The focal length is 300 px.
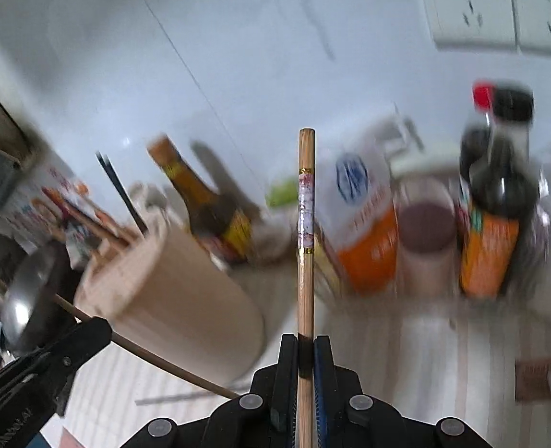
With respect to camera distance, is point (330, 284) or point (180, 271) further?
point (330, 284)

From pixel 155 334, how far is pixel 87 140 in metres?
0.404

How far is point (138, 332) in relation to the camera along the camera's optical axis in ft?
0.756

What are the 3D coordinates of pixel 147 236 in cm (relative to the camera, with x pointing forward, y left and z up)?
(27.4, 12.8, -0.8)

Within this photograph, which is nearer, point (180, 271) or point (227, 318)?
point (180, 271)

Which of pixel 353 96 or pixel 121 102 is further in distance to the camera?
pixel 121 102

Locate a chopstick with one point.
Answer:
[305,248]

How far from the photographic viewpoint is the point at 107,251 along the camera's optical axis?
304mm

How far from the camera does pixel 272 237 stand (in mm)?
436

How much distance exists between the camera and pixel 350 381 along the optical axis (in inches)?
3.35

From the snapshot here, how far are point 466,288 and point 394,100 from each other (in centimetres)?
21.3

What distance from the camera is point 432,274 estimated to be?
0.875ft

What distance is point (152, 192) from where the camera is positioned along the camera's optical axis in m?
0.429

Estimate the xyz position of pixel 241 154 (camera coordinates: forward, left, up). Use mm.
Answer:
(397, 47, 96)

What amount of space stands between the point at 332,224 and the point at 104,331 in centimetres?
20.1

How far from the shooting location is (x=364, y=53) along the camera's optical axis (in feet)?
0.809

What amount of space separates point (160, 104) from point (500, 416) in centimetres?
54.8

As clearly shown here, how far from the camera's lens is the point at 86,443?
0.368m
